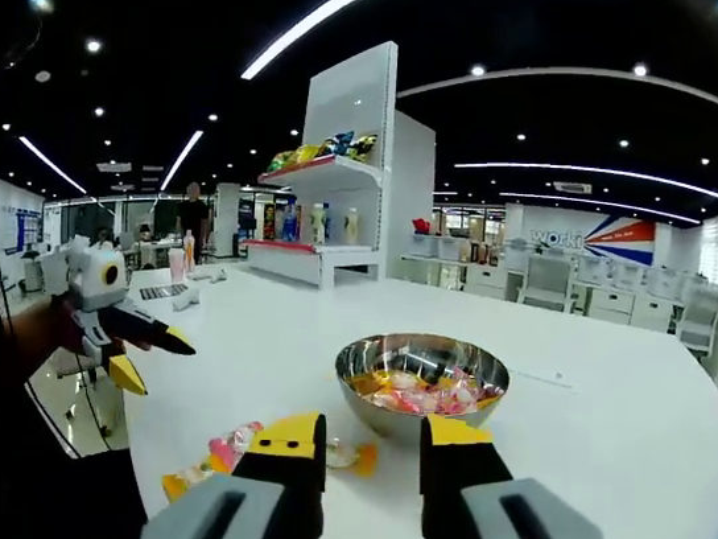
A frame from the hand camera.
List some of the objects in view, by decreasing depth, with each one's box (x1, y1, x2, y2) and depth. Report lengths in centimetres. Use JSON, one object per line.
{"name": "white storage bin", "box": [409, 234, 440, 258], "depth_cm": 294.9}
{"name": "white storage bin", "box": [437, 236, 467, 262], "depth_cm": 268.8}
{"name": "white drawer cabinet", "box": [467, 266, 507, 288], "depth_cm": 238.2}
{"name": "gray office chair", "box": [519, 254, 573, 313], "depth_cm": 197.6}
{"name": "snack bag", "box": [288, 144, 319, 166], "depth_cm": 125.4}
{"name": "snack bag", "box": [347, 135, 377, 162], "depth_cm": 120.4}
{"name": "white display shelf", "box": [257, 156, 383, 193], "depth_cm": 118.4}
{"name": "snack bag", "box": [317, 131, 354, 157], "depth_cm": 110.0}
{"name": "white display shelf", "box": [244, 240, 383, 289], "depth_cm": 107.4}
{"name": "silver metal bowl", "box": [335, 333, 509, 445], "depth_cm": 36.5}
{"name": "wrapped candy", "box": [209, 421, 264, 473], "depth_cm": 23.0}

